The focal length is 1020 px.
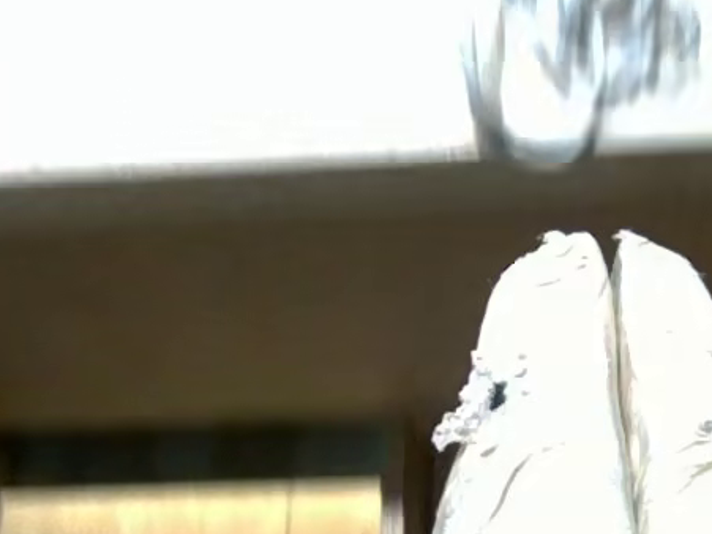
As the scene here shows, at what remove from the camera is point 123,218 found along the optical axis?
0.46m

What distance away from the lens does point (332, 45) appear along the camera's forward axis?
0.41 m

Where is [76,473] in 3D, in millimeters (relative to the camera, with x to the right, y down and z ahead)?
(-260, 197, 1010)

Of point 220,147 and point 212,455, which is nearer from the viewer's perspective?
point 220,147

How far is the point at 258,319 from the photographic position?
59.2 centimetres

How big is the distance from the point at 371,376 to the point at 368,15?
32.8 cm

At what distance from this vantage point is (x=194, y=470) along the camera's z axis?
0.99 meters

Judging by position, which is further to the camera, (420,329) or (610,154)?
(420,329)

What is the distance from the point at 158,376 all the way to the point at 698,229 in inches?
15.02

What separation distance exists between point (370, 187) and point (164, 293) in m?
0.17

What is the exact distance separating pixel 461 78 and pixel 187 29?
11.4 cm

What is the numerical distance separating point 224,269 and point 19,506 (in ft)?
1.92

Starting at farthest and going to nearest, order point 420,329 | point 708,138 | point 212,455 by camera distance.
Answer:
point 212,455 > point 420,329 > point 708,138

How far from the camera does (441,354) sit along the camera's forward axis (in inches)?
25.24

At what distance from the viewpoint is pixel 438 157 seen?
39.4 centimetres

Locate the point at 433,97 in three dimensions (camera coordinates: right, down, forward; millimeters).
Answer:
(30, -63, 385)

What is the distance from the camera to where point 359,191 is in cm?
42.7

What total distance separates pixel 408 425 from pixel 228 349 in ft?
0.73

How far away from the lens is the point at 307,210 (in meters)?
0.45

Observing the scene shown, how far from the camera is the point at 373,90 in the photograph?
15.45 inches

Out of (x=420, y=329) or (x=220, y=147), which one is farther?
(x=420, y=329)

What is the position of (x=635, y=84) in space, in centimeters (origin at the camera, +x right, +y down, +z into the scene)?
(10.3, -6.7, 37.0)

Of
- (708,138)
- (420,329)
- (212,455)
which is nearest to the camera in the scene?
(708,138)
